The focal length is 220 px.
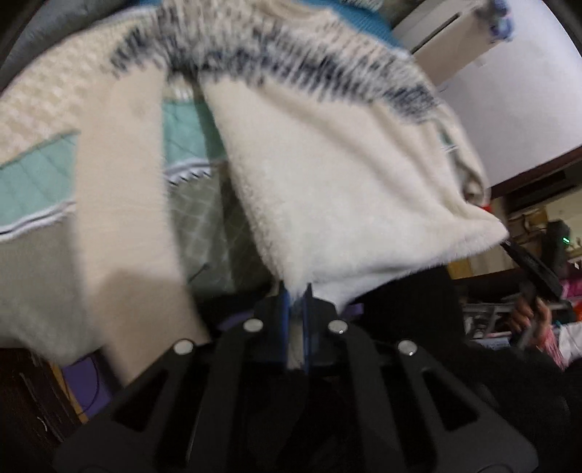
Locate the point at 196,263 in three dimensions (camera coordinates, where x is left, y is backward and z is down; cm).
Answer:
(5.5, -12.0, 1.8)

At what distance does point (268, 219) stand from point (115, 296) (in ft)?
0.311

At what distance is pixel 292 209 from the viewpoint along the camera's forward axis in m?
0.137

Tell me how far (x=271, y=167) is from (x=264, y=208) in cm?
3.2

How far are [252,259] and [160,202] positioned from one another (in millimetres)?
65

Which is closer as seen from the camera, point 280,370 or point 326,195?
point 280,370

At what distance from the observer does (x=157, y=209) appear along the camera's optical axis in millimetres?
112

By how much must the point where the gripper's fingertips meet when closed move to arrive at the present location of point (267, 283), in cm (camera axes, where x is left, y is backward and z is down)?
(1.6, -0.6, -0.4)

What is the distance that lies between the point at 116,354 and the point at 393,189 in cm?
22.6

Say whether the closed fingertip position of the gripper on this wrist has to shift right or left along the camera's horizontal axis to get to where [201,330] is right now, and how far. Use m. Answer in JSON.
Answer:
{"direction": "left", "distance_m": 0.048}

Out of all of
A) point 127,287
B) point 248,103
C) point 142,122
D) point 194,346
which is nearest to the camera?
point 194,346

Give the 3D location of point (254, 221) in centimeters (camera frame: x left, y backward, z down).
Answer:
(2.2, -12.8, -0.7)

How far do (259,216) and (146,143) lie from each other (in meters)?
0.090

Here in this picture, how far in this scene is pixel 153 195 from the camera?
0.112 metres

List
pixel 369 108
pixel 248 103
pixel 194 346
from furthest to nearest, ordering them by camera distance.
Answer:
pixel 369 108, pixel 248 103, pixel 194 346

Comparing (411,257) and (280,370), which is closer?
(280,370)

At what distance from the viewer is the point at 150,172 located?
113 mm

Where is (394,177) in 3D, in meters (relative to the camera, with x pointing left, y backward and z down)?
(-0.089, -0.181, -0.049)

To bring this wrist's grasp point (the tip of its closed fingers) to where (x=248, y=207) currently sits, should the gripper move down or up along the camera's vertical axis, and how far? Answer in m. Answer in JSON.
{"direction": "up", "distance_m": 0.050}

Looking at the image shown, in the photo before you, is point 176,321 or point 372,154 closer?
point 176,321

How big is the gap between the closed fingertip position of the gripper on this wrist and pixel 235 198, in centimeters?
6.7

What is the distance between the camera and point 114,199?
0.095 meters

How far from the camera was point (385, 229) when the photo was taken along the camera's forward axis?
0.520 ft

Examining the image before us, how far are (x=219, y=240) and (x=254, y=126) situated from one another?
0.083 m

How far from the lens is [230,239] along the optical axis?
0.134 m

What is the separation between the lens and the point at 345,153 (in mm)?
173

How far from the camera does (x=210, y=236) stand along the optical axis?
0.417 feet
